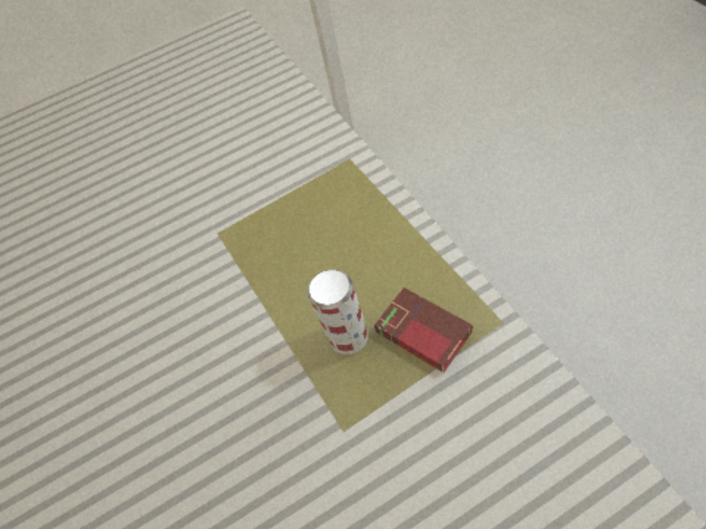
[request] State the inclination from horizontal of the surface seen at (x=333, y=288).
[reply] 0°
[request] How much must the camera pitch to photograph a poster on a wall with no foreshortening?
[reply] 54°
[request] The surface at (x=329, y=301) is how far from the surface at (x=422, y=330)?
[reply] 15.0 cm
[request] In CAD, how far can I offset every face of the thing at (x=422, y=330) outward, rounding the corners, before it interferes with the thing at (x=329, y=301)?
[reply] 1.1 cm
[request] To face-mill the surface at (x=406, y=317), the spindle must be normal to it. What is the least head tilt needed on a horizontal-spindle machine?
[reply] 90°
